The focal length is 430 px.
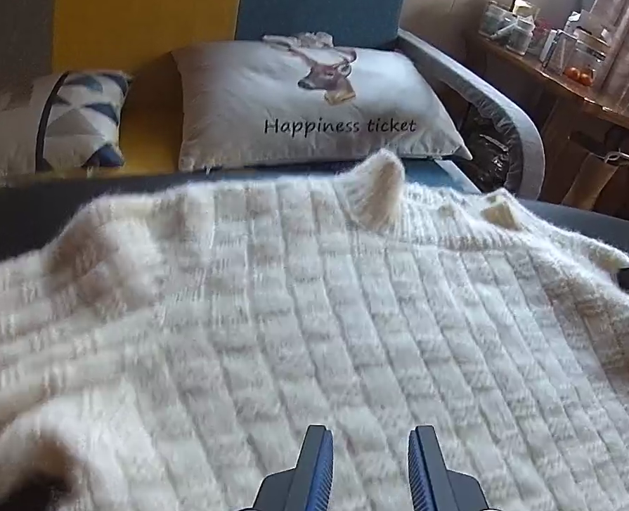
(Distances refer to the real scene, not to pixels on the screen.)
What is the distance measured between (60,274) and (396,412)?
174 mm

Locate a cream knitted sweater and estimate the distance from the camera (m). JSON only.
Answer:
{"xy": [309, 324], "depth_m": 0.202}

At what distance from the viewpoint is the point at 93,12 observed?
670 millimetres

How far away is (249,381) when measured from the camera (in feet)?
0.569

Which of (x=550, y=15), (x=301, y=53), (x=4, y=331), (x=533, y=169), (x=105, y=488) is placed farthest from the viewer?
(x=550, y=15)

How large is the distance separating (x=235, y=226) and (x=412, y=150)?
23.47 inches

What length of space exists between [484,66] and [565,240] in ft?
3.847

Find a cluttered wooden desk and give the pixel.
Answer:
(576,85)

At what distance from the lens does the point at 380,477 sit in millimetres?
149

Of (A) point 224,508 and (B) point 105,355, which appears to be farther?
(B) point 105,355

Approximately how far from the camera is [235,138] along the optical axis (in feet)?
2.145

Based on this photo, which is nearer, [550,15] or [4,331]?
[4,331]

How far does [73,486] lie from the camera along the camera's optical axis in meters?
0.122

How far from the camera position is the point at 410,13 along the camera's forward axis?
1.139m

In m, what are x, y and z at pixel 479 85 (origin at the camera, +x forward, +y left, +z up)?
(0.715, -0.291, 0.325)

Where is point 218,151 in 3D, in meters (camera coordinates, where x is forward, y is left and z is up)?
(0.649, 0.150, 0.163)

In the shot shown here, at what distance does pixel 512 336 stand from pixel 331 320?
10.4 cm

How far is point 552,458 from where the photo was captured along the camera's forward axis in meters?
0.163

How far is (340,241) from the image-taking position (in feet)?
0.820
